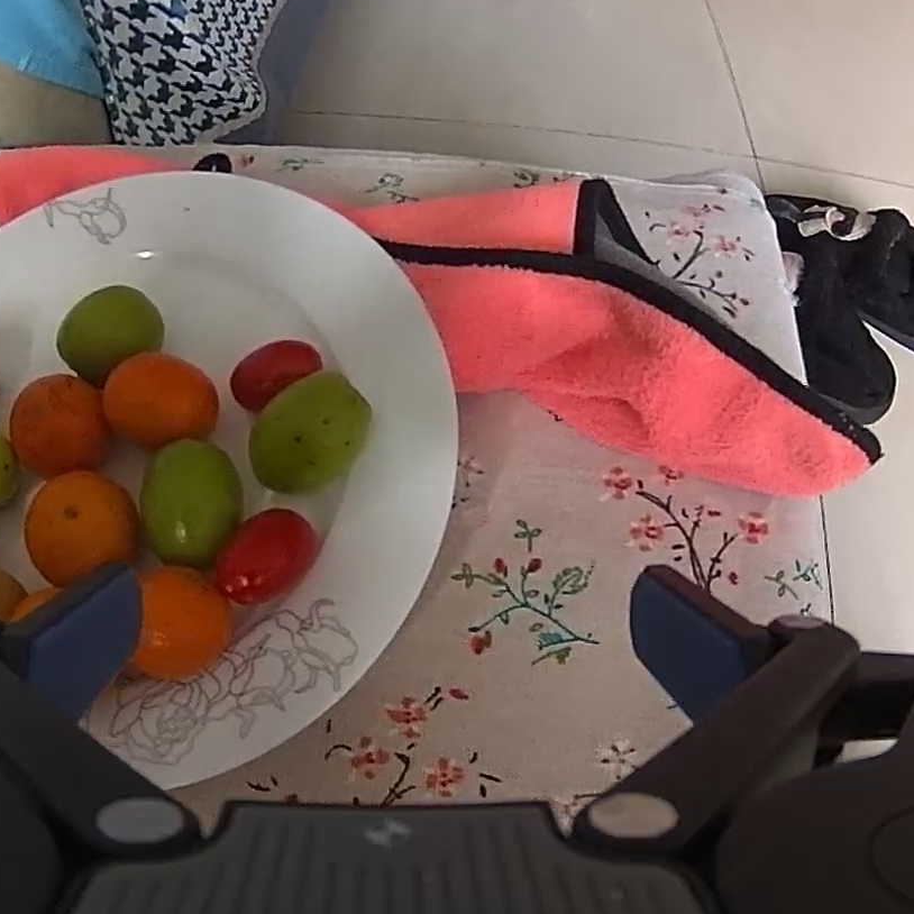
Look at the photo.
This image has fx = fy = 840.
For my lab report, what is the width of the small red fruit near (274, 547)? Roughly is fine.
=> ~28mm
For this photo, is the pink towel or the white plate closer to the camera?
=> the pink towel
